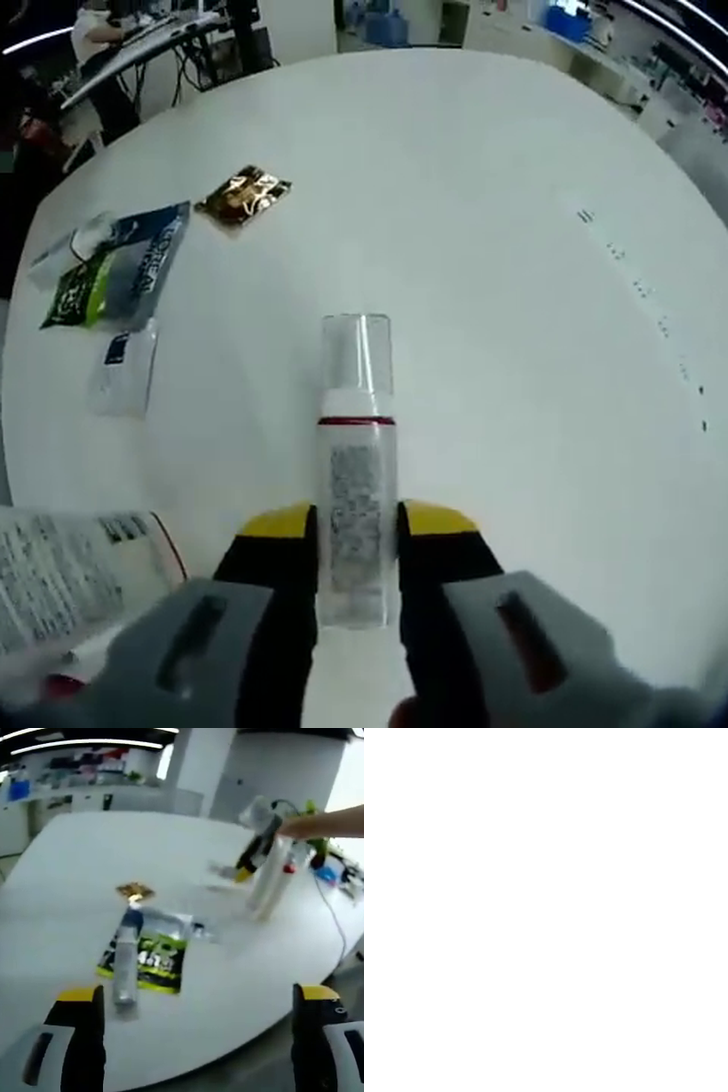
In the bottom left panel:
farther from lens, pixel (189, 784) or the green sachet at (157, 959) - Pixel (189, 784)
farther from lens, pixel (313, 1009) or pixel (286, 761) - Pixel (286, 761)
farther from lens, pixel (169, 959) or pixel (246, 915) - Pixel (246, 915)
farther from lens, pixel (62, 863) or pixel (183, 857) - Pixel (183, 857)
measured distance the green sachet at (157, 959) to pixel (169, 959) - 0.017 m
